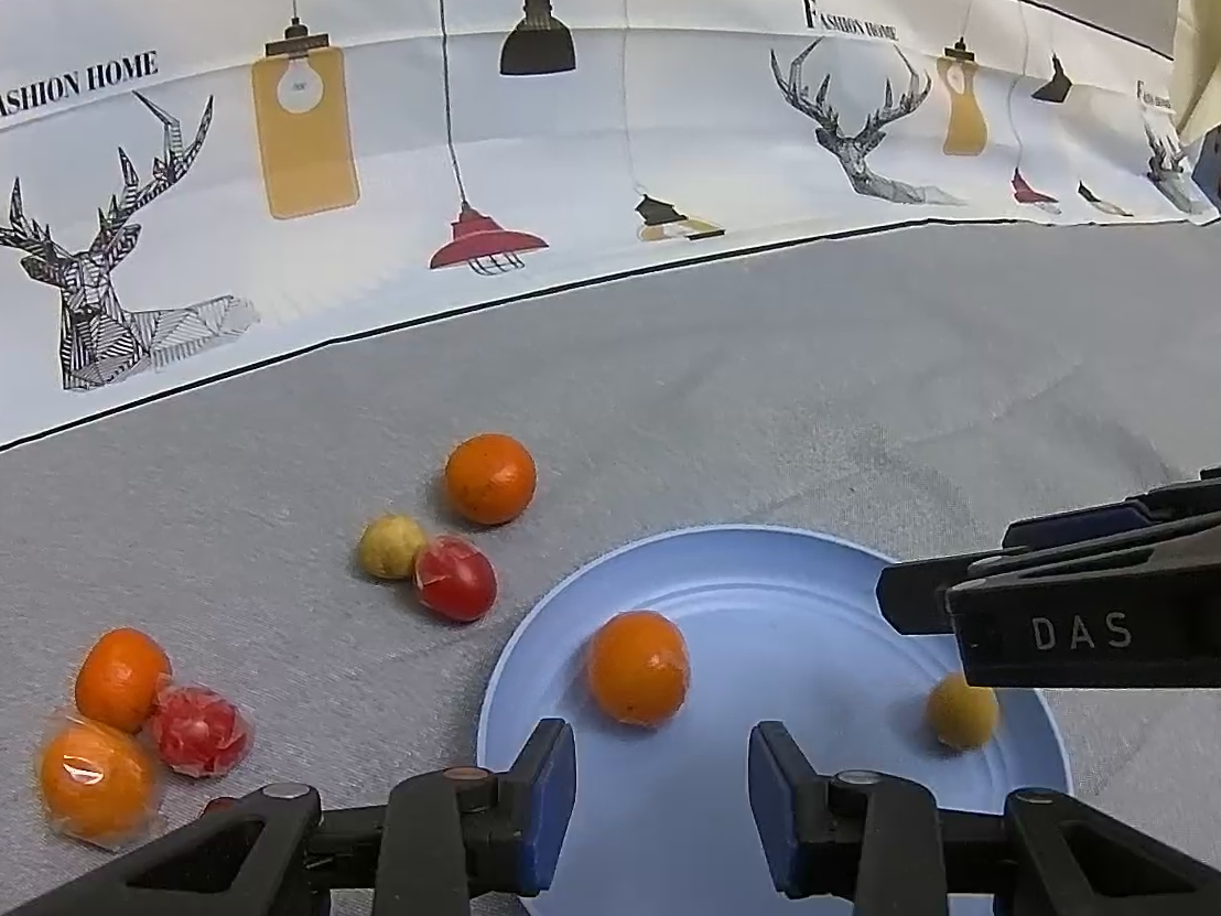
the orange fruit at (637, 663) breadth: 1.3 inches
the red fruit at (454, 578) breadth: 1.3 inches
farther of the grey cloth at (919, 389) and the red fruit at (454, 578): the grey cloth
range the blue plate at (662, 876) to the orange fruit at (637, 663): 2.7 inches
